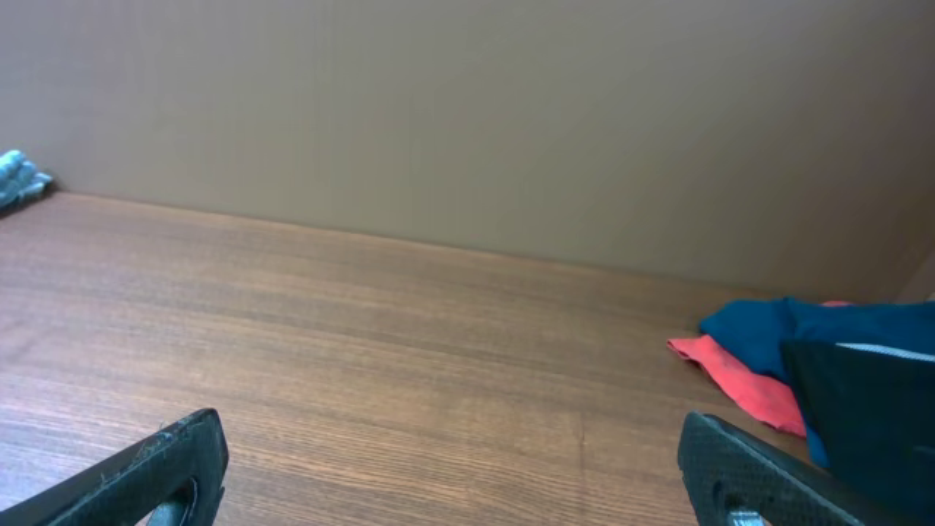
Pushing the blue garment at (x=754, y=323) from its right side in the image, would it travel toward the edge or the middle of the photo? The middle.
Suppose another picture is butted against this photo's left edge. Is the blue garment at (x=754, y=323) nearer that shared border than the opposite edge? No.
